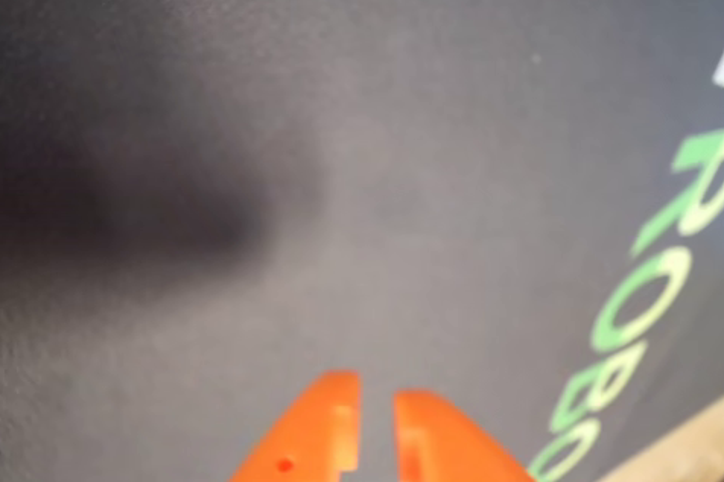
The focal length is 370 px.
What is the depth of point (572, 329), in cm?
28.6
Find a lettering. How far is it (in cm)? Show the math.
Position in the image: (663, 259)
Endpoints: (595, 350), (686, 248)
Span in pixels = sqrt((686 - 595)**2 + (350 - 248)**2) = 137 px
Real span ~ 11.3 cm
Distance = focal length * real span / span in pixels = 370 * 11.3 / 137 = 30.5 cm
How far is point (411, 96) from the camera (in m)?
0.141
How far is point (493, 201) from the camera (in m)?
0.187
